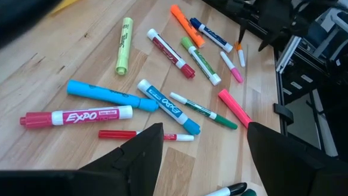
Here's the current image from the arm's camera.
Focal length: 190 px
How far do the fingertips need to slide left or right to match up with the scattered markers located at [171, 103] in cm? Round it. Left: 4 centimetres
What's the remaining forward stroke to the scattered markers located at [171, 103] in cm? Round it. About 19 centimetres
